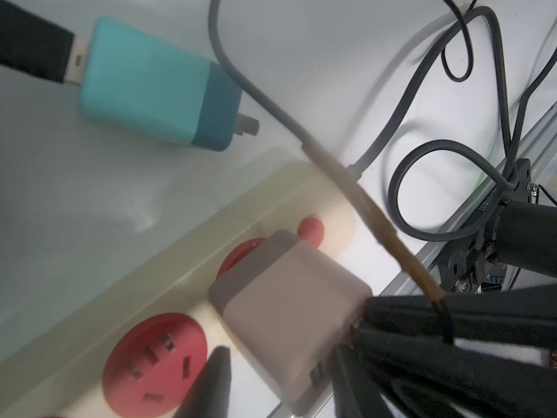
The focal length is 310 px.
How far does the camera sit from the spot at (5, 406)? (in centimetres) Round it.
10 cm

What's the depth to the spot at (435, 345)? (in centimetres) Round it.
8 cm

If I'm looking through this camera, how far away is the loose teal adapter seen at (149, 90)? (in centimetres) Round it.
9 cm

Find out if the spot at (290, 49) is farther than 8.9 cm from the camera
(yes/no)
Yes

